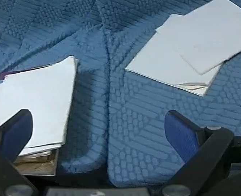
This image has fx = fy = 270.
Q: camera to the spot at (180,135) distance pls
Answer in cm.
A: Its depth is about 12.2 cm.
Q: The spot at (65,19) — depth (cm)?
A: The camera is 66.6 cm from the spot at (65,19).
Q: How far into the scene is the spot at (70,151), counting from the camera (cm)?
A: Roughly 43.6 cm from the viewpoint.
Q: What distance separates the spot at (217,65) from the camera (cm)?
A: Estimated at 46.1 cm.
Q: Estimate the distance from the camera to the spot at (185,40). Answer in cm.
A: Roughly 52.6 cm from the viewpoint.
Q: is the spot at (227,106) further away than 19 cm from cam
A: Yes
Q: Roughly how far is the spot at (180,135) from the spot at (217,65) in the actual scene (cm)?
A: ~37.7 cm
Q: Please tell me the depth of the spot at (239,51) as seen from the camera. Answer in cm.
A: Estimated at 46.3 cm.
